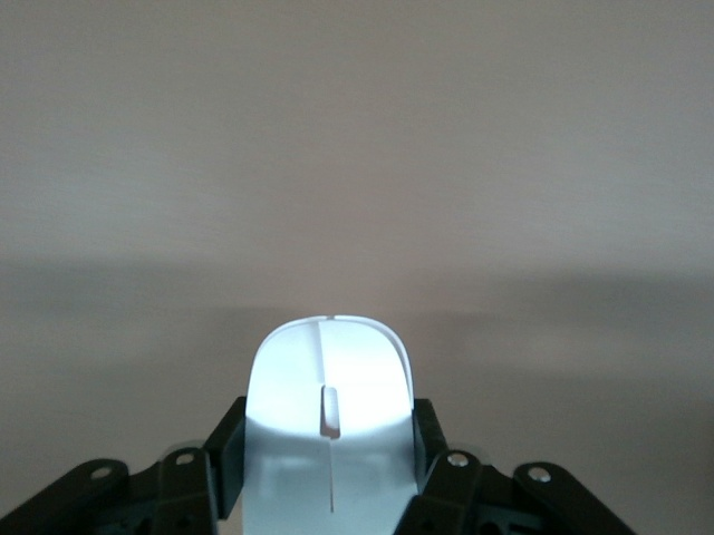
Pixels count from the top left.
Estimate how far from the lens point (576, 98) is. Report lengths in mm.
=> 232
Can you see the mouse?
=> Yes.
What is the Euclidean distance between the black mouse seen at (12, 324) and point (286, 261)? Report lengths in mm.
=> Not visible.
